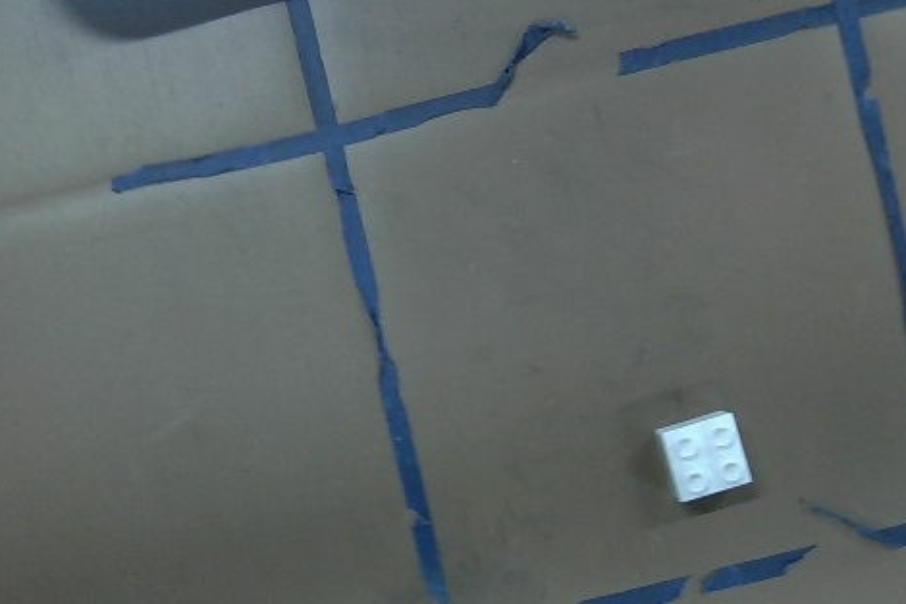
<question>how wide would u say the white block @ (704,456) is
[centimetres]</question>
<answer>about 3.2 cm</answer>
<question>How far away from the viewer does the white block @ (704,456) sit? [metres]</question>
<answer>about 0.388 m</answer>
